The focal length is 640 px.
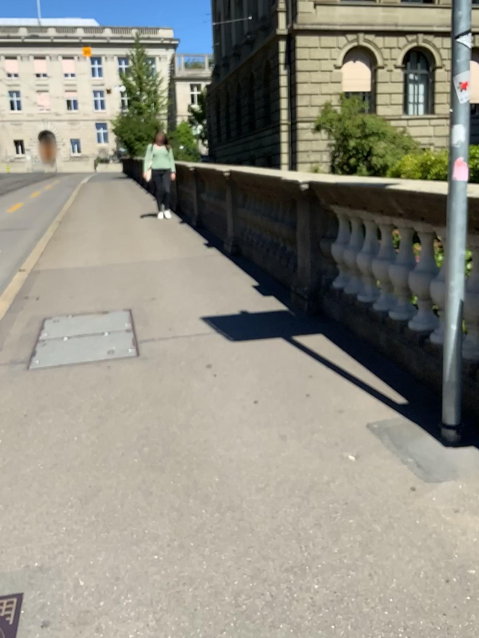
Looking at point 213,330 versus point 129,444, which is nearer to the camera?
point 129,444

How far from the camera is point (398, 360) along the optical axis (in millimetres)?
3780

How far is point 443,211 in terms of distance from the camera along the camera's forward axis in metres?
3.10

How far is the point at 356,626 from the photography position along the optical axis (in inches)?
71.4

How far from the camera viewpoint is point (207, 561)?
214cm

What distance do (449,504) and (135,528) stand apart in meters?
1.15

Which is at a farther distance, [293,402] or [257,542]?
[293,402]

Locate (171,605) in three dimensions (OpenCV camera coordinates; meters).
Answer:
(-0.20, 0.85, 1.94)

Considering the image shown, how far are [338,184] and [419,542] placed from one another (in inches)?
107

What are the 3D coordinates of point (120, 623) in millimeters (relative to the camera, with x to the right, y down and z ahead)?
(-342, 878, 1881)

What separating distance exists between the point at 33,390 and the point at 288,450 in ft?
5.50

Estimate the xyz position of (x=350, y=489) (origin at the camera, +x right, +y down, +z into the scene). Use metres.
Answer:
(0.43, 0.66, 2.51)

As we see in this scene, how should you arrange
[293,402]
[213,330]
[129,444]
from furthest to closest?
1. [213,330]
2. [293,402]
3. [129,444]

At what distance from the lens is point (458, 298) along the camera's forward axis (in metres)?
3.10

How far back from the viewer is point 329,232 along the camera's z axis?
485cm

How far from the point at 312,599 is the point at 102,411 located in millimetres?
1778

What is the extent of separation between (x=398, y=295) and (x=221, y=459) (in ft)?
5.38

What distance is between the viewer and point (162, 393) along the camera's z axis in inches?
142

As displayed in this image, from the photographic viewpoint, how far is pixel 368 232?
4.24m

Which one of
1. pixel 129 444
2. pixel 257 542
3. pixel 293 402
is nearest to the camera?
pixel 257 542

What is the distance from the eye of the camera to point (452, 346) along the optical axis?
3133mm

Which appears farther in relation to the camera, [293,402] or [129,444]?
[293,402]

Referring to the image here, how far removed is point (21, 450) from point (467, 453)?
6.54 feet
